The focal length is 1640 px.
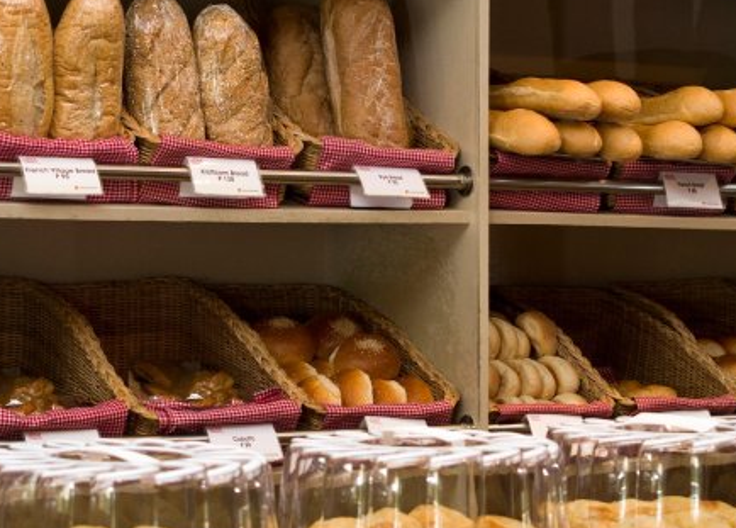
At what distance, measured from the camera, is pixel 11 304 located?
3.07m

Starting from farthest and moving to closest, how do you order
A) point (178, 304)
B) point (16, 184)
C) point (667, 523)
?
1. point (178, 304)
2. point (16, 184)
3. point (667, 523)

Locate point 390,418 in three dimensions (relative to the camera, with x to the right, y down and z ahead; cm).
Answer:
(4, 27, 287)

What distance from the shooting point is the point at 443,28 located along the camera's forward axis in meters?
3.11

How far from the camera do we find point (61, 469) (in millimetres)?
1517

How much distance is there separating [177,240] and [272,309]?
0.24 meters

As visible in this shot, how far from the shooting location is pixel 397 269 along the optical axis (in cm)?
322

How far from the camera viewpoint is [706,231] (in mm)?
3924

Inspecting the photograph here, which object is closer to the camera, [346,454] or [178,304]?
[346,454]

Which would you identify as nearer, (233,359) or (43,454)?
(43,454)

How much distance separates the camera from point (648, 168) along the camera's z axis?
322 centimetres

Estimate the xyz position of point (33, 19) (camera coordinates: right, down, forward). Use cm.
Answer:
(-55, -40, 269)

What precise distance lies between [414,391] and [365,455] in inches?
53.8

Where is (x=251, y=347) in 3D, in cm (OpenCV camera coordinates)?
(-21, 15, 296)

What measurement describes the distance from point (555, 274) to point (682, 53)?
63cm

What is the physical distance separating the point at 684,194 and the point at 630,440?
1.50 meters

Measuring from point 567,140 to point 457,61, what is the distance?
0.84 feet

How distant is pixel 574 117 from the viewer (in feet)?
10.3

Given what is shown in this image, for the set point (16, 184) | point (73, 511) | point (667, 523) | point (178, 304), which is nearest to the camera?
point (73, 511)

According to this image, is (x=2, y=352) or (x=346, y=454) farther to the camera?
(x=2, y=352)

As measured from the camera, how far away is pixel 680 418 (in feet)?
6.51

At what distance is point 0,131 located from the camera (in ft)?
8.68

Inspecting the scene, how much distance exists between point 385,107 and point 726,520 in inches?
53.7
